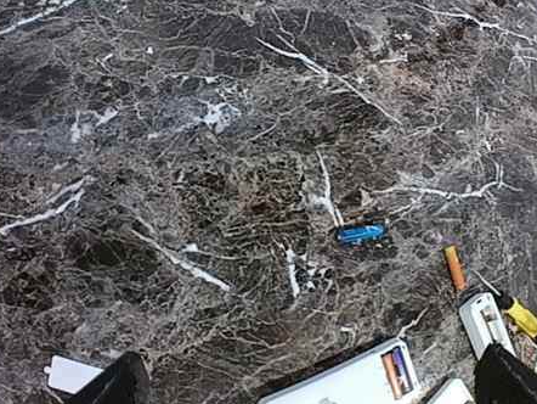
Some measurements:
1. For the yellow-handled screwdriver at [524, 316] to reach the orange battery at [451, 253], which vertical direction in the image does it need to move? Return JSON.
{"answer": "up"}
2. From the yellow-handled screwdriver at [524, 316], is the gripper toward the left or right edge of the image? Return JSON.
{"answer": "left"}
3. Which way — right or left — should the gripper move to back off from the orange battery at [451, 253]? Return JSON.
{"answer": "left"}
